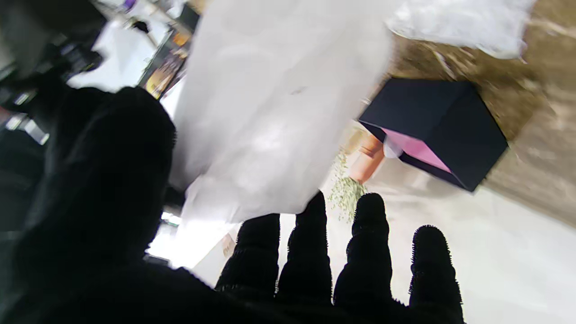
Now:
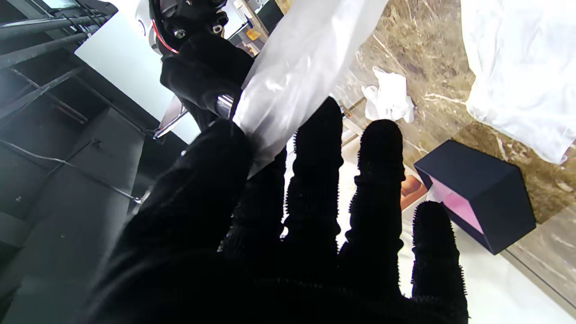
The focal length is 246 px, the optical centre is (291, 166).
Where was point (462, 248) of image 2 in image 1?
[442, 192]
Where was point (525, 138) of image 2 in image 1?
[466, 38]
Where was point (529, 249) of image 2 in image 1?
[507, 173]
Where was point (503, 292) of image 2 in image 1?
[493, 224]
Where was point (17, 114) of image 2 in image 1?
out of view
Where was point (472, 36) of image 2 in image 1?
out of view
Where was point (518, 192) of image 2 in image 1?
[478, 113]
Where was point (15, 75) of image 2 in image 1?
out of view
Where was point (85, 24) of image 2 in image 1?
out of view
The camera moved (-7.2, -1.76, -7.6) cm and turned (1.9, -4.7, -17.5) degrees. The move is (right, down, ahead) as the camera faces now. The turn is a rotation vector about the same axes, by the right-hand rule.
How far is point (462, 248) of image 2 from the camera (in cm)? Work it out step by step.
Match in image 1: (442, 192)
Lens distortion: small
Corrected for the turn = (442, 192) rotated by (-1.9, 4.7, 17.5) degrees = (455, 252)
Parallax in x = 455 - 462 = -7 px, too small to triangulate
Depth ~ 63.1 cm
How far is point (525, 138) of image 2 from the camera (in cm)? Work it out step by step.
Match in image 1: (466, 38)
Lens distortion: small
Corrected for the turn = (466, 38) rotated by (-1.9, 4.7, 17.5) degrees = (527, 104)
Parallax in y = 104 - 138 = -34 px
Pixels from centre = 104 - 166 = -62 px
Depth = (focal length * move down - pixels from centre * move ahead) / parallax = (246 * (-1.76) - (-62) * (-7.6)) / (-34) = (-432.96 - 471.2) / (-34) = -904.16 / (-34) = 26.6 cm
